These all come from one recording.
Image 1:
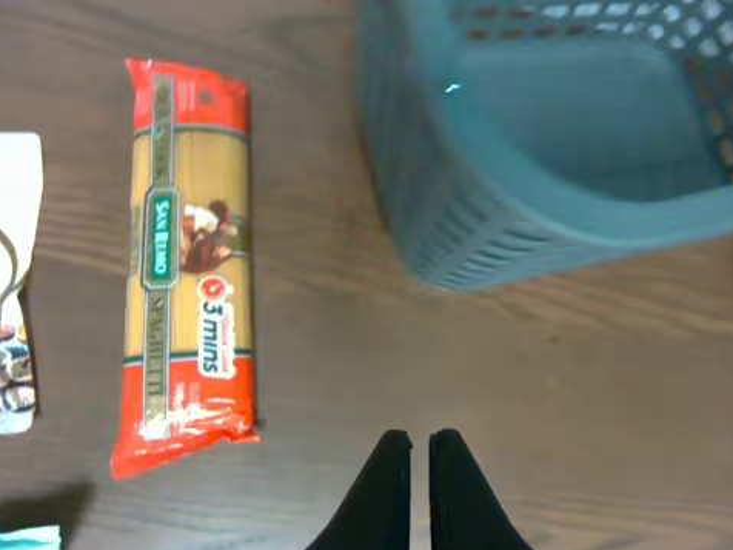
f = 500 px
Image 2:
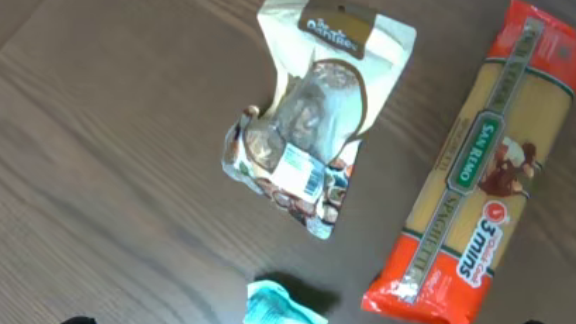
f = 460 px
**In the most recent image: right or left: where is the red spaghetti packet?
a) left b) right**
b) right

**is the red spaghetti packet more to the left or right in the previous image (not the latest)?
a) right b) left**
b) left

